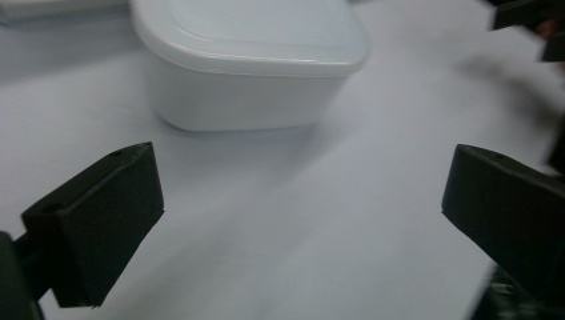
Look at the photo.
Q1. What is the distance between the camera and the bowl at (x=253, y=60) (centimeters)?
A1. 13.4 centimeters.

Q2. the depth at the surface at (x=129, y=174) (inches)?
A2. 2.9 inches.

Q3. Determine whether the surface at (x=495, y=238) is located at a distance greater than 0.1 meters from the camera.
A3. Nope.

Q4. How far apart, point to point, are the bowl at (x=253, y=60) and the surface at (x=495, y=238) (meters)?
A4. 0.112 meters.

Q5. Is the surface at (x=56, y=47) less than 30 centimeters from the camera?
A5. Yep.

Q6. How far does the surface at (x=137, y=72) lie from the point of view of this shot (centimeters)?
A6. 19.2 centimeters.

